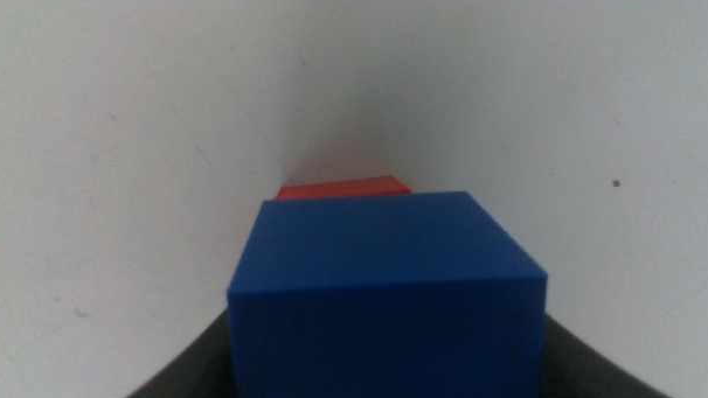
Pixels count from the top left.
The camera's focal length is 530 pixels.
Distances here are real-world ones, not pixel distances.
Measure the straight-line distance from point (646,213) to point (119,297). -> around 23.7 centimeters
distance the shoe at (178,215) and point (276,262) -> No shoe in view, so I can't say.
